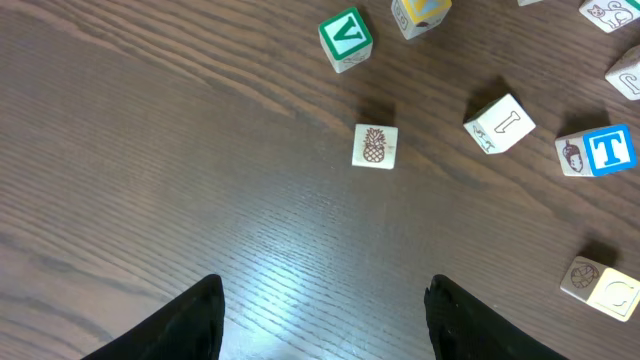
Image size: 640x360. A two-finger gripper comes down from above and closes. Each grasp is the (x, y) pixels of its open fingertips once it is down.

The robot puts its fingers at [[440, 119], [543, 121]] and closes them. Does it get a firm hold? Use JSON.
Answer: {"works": true}

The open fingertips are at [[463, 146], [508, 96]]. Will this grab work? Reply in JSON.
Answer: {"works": true}

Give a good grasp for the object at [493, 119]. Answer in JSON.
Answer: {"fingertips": [[488, 90], [499, 164]]}

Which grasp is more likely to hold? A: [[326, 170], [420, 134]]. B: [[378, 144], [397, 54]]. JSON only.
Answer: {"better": "A", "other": "finger_hits_object"}

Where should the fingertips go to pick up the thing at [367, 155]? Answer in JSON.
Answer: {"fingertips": [[339, 145], [405, 151]]}

